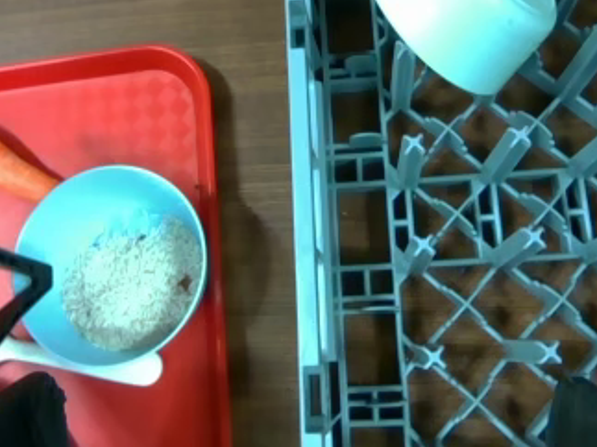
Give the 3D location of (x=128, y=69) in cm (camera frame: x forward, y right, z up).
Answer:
(42.5, -12.2, 11.1)

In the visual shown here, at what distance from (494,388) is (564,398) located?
0.283 meters

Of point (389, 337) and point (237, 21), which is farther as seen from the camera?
point (237, 21)

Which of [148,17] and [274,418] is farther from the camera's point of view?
[148,17]

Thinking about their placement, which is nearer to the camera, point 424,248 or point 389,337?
point 424,248

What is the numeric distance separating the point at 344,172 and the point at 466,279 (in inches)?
3.96

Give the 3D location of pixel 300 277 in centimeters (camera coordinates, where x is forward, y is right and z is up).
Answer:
(28.6, 0.1, -2.5)

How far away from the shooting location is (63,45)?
0.443 m

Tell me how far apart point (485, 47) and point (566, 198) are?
0.119 metres

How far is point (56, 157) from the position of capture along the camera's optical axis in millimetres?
422

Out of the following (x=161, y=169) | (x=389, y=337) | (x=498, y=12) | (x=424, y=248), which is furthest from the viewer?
(x=161, y=169)

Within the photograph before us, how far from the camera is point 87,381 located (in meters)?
0.390

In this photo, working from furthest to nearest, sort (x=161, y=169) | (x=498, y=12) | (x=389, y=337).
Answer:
(x=161, y=169) > (x=389, y=337) > (x=498, y=12)

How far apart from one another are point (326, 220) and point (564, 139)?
0.171 m

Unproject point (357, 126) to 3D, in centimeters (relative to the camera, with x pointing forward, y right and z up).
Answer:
(39.3, 3.9, 6.4)

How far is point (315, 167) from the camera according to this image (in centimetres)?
31.7

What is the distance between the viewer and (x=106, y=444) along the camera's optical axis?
0.380 meters

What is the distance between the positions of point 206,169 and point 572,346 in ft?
0.817

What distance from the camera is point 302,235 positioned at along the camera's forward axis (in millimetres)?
290

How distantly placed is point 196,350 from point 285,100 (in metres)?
0.175

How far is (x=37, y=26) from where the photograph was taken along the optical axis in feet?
1.473

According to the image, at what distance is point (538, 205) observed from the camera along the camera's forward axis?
0.350 m

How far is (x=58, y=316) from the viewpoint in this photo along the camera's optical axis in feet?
1.242
